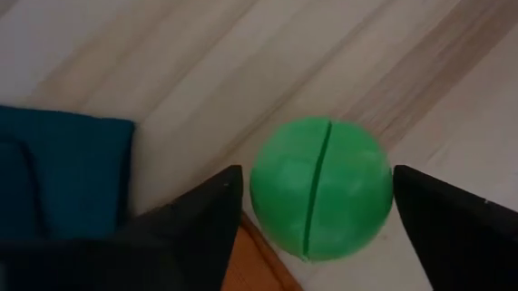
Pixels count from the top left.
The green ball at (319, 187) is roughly 0.046 m across.
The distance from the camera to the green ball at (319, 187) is 0.086 m.
